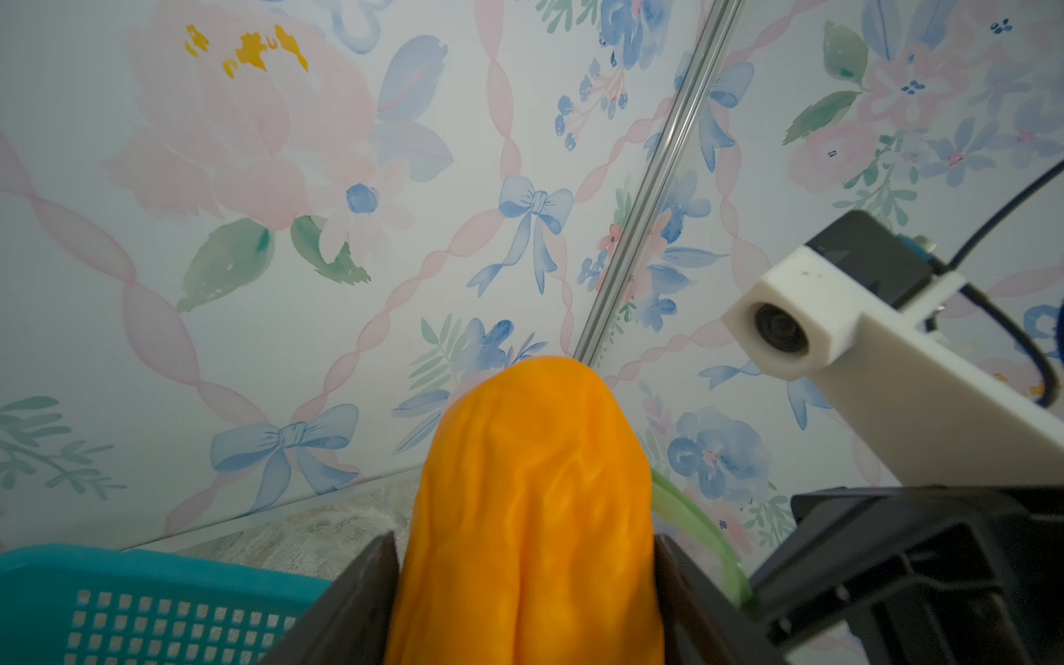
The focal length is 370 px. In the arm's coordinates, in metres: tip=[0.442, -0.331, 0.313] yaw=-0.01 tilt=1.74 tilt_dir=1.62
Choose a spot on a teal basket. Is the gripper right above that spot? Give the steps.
Teal basket: pixel (90, 605)
Where the gripper would land: (524, 549)
Offset right in the image ~ -0.209 m
Offset up in the image ~ 0.096 m, after correcting for the viewing angle (in raw pixels, the point is below the landing spot)
Image right, in the arm's axes = (cos(yaw), sin(yaw)) = (cos(-0.01), sin(-0.01)) = (1.000, -0.010)
Image up, in the arm's axes = (-sin(yaw), cos(yaw)) = (0.010, 1.000)
Move = offset right * image right + offset up * image up = -0.209 * (1.000, -0.010) + 0.096 * (0.010, 1.000) = (-0.208, 0.098) m
Target = tip + move = (0.442, -0.331) + (-0.208, 0.098) = (0.234, -0.233) m
Length of the move = sqrt((-0.208)**2 + 0.098**2) = 0.230 m
Lined up (within 0.02 m)? 0.230 >= 0.02, so no
